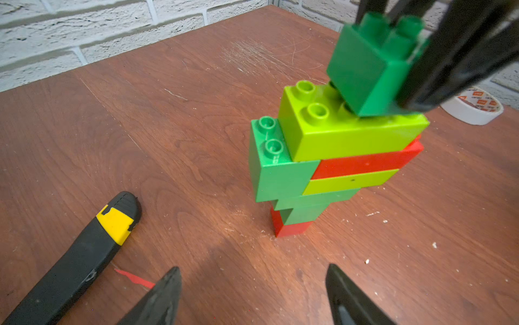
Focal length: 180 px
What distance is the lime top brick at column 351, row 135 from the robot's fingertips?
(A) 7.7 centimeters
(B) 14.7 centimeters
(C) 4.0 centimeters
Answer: (A) 7.7 centimeters
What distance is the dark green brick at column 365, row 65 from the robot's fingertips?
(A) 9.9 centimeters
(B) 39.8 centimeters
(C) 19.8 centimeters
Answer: (A) 9.9 centimeters
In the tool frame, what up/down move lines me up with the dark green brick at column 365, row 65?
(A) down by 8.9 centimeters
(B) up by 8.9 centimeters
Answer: (B) up by 8.9 centimeters
